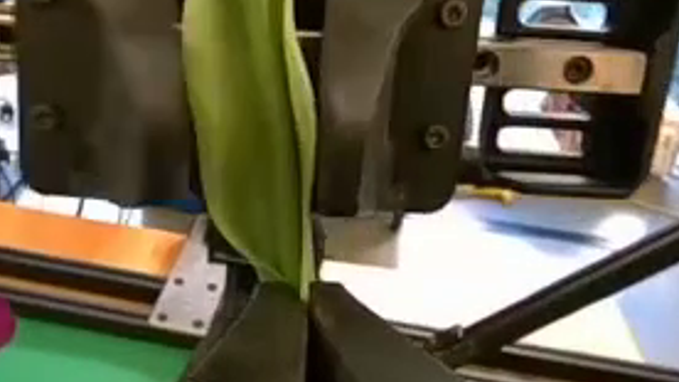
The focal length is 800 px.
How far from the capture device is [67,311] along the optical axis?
0.66 meters

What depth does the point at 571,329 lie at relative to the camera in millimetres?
772

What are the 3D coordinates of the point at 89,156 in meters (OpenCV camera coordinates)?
(-0.043, -0.006, 0.134)

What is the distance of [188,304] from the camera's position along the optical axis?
0.69m

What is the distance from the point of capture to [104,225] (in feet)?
2.61

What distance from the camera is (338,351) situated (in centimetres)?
8.3

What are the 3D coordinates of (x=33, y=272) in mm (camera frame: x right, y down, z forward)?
(-280, 74, 700)

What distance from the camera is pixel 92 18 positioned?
0.424 feet

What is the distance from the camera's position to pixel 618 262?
61.6 cm

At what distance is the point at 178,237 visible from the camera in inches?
31.55

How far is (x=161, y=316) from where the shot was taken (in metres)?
0.67
